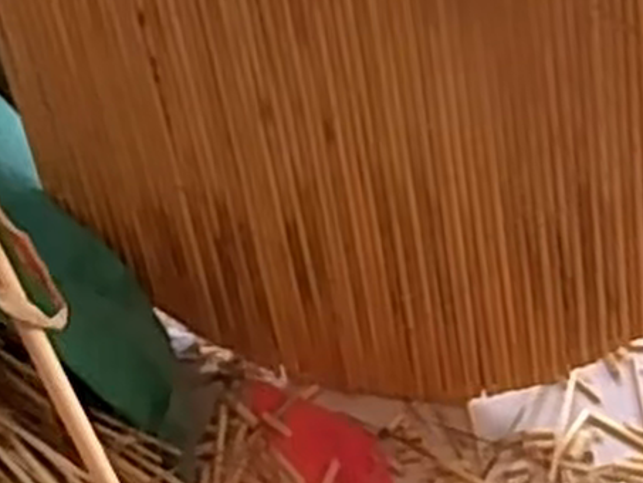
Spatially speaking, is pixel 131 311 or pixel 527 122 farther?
pixel 131 311

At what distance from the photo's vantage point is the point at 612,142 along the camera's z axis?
28.48 inches

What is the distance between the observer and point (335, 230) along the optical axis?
83.4cm

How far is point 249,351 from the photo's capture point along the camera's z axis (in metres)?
0.936

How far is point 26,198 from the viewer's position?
853 millimetres

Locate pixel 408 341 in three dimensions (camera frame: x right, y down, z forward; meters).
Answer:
(0.073, 0.082, 0.881)

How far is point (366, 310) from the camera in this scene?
872mm

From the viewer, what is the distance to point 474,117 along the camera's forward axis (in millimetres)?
740

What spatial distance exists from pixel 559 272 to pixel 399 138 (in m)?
0.165

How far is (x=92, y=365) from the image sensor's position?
827mm

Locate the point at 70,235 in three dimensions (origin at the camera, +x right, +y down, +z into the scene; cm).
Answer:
(-20.1, -0.7, 84.6)

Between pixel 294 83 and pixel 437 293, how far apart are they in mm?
212

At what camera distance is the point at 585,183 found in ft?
2.457

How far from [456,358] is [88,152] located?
348 mm

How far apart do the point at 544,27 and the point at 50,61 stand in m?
0.382

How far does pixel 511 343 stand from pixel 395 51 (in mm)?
275

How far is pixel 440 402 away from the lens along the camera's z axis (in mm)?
913

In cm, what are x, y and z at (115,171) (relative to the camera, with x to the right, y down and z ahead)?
(-16.8, -5.9, 85.6)

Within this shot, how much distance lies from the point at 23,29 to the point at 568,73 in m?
0.412
